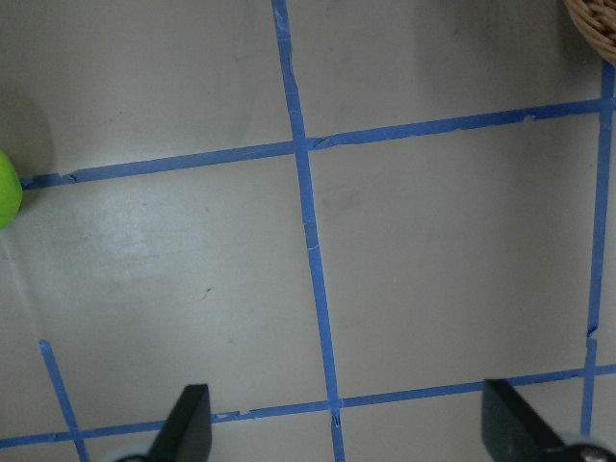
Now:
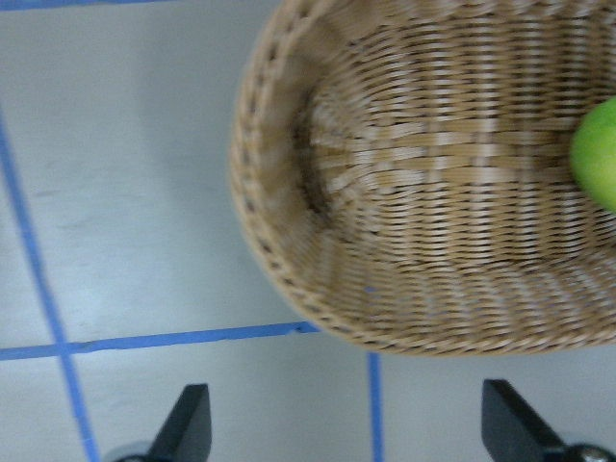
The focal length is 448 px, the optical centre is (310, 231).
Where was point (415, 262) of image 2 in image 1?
out of view
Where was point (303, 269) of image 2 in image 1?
out of view
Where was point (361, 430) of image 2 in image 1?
[588, 233]
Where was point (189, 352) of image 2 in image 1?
[423, 146]
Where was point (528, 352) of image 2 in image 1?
out of view
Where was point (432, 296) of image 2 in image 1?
out of view
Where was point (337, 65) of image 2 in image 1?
out of view
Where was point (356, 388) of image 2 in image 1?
[587, 183]
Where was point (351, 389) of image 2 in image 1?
[582, 185]
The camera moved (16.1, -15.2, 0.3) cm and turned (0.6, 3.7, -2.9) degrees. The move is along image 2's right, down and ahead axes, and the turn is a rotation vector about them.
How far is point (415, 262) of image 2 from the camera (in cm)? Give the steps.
Same point in image 1: out of view, so can't triangulate
Estimated depth ~ 33.1 cm
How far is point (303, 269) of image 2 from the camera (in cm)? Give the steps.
Same point in image 1: out of view, so can't triangulate
Estimated depth ~ 27.4 cm
